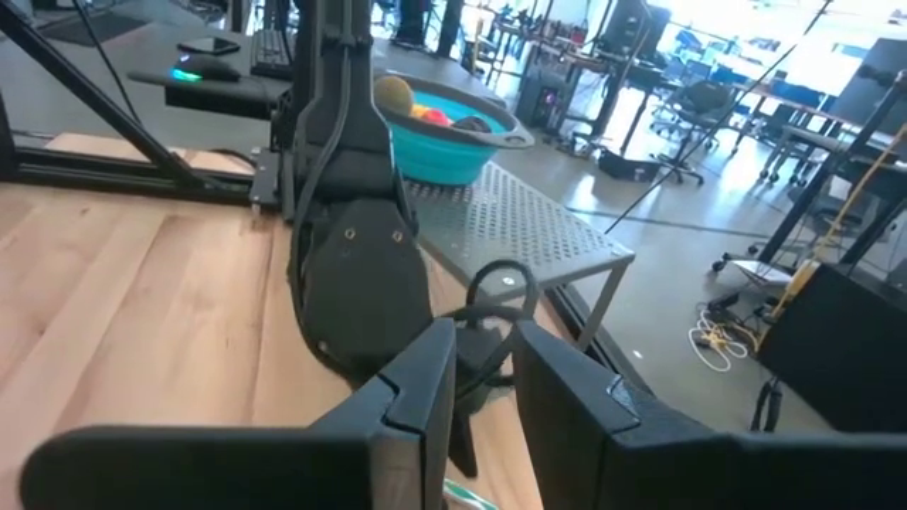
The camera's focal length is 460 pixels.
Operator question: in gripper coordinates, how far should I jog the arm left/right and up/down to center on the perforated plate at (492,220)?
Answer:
To center the perforated plate at (492,220) on the tool axis, the gripper moves 34 mm to the right and 78 mm down.
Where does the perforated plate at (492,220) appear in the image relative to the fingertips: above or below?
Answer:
The perforated plate at (492,220) appears above the fingertips in the image.
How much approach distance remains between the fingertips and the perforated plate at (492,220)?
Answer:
The forward offset of the perforated plate at (492,220) from the gripper's fingertips along the tool axis is 373 mm.
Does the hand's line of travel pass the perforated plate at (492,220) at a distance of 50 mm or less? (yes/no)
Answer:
no
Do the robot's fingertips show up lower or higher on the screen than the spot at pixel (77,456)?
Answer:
In the photo, the robot's fingertips appear higher than the spot at pixel (77,456).
